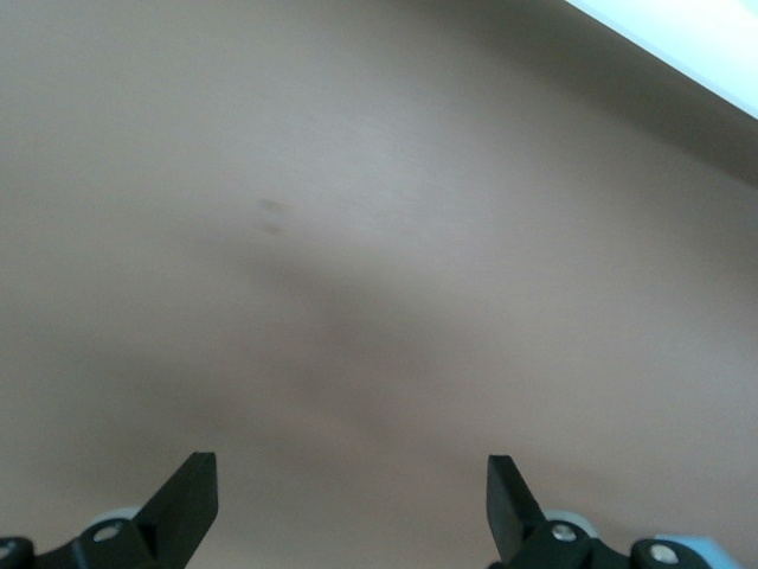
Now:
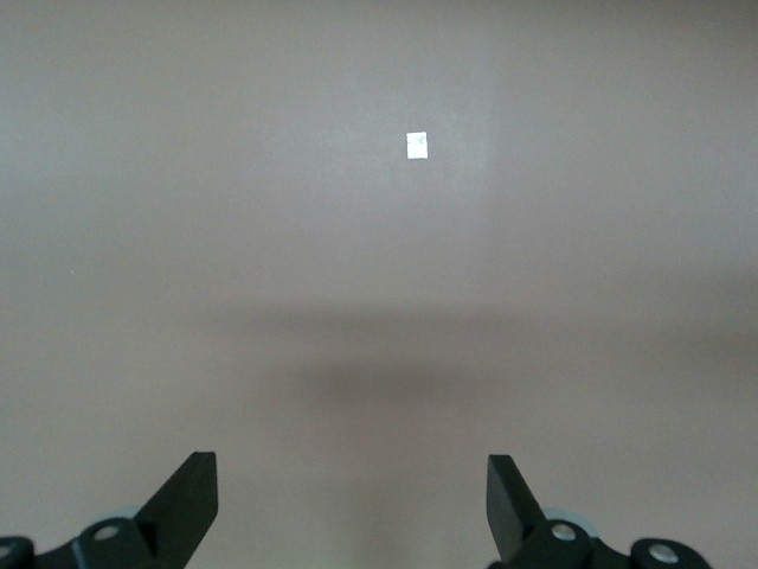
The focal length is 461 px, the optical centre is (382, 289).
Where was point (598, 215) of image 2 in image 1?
[455, 395]
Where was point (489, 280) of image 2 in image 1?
[294, 419]
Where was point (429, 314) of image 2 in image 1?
[203, 430]
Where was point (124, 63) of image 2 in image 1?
out of view
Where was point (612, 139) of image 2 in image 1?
[506, 315]
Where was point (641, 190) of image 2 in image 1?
[515, 386]
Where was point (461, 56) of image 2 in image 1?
[365, 133]
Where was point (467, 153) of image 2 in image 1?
[326, 256]
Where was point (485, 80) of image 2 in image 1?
[383, 176]
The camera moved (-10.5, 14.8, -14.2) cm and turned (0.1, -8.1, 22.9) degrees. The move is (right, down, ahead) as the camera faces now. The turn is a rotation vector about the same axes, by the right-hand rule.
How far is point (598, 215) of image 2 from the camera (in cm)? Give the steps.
In image 1: (455, 395)
Lens distortion: small
Corrected for the turn = (455, 395) rotated by (-0.1, 8.1, -22.9) degrees = (560, 349)
Shift in y = 349 − 215 = 134 px
Pixels from centre = 349 − 289 = 60 px
Depth = (focal length × move down − pixels from centre × move ahead) ÷ shift = (461 × 14.8 − 60 × (-14.2)) ÷ 134 = (6822.8 − (-852)) ÷ 134 = 7674.8 ÷ 134 = 57.3 cm
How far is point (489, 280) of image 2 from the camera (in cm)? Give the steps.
In image 1: (294, 419)
Lens distortion: small
Corrected for the turn = (294, 419) rotated by (-0.1, 8.1, -22.9) degrees = (415, 430)
Shift in y = 430 − 280 = 150 px
Pixels from centre = 430 − 289 = 141 px
Depth = (focal length × move down − pixels from centre × move ahead) ÷ shift = (461 × 14.8 − 141 × (-14.2)) ÷ 150 = (6822.8 − (-2002.2)) ÷ 150 = 8825 ÷ 150 = 58.8 cm
